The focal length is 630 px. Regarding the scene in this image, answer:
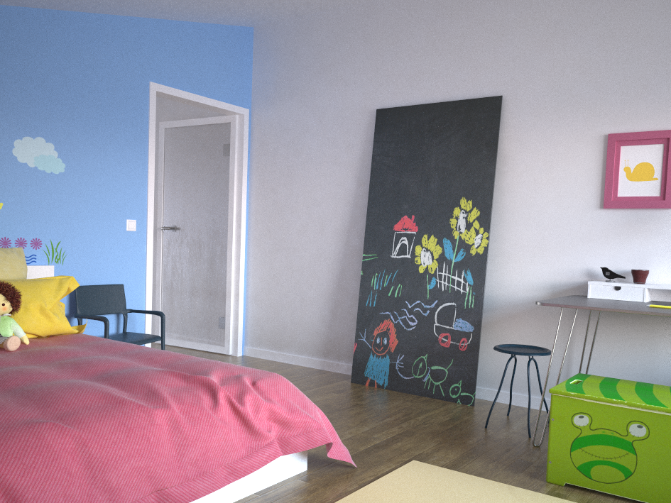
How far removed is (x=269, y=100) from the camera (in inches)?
210

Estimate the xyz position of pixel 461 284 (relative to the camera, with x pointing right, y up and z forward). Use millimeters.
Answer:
(834, -217, 4150)

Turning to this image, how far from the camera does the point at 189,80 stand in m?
4.90

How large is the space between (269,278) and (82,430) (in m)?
3.44

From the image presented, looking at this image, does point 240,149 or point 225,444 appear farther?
point 240,149

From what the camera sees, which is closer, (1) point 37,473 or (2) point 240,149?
(1) point 37,473

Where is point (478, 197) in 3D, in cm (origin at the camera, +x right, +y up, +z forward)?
(94, 35, 415)

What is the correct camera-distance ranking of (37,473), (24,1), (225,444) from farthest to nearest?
(24,1), (225,444), (37,473)

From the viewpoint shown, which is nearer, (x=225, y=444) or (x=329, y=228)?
(x=225, y=444)

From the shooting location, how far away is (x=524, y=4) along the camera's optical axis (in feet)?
13.5

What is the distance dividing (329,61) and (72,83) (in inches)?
75.3

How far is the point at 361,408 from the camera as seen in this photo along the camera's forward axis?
12.6ft

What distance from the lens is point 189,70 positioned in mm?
4892

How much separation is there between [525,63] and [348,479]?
2.85 m

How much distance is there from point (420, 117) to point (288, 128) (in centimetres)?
124

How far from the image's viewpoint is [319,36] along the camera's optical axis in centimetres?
504

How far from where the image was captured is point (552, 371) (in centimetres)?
395

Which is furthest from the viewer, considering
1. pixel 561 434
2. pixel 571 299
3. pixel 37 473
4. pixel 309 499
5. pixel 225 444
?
pixel 571 299

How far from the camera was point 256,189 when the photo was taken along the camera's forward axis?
5.42 metres

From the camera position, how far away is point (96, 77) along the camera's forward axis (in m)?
4.25

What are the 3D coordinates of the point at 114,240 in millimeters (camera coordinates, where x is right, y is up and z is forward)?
(-1542, 73, 4388)

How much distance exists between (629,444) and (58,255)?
3.43m

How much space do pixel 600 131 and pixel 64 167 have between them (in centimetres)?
335
